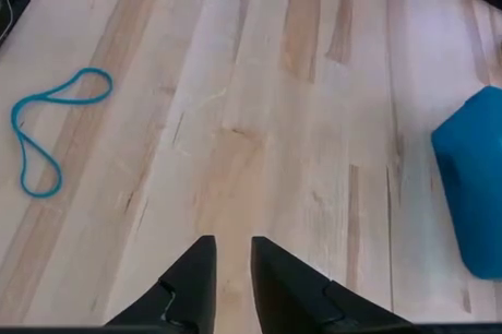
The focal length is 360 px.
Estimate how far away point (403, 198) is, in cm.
34.5
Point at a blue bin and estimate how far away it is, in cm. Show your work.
Pixel: (479, 180)
Edge pixels: (495, 88), (495, 278)
Size in pixels = 278 − 88 = 190 px
Real size ≈ 18.5 cm
Distance from the camera = focal length × real size ÷ size in pixels = 360 × 18.5 ÷ 190 = 35.1 cm
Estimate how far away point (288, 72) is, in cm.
36.4
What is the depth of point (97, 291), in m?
0.229
